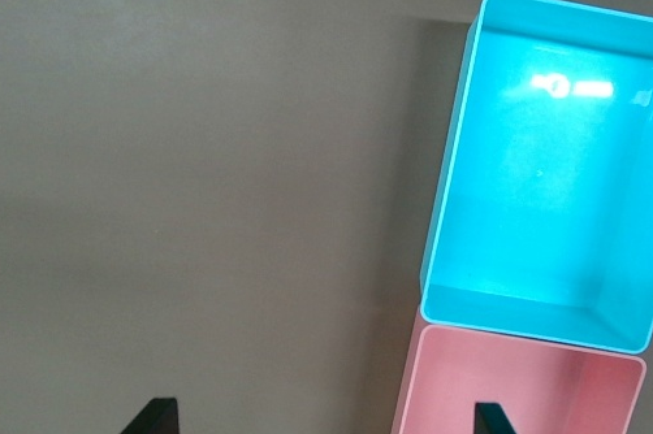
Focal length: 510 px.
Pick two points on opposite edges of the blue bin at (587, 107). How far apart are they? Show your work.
True size ≈ 32.2 cm
Edges: (544, 339), (608, 11)
Apparent size = √((608 − 544)² + (339 − 11)²) = 334 px
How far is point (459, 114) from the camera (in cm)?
47.4
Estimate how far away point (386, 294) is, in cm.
60.8
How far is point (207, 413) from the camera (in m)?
0.64
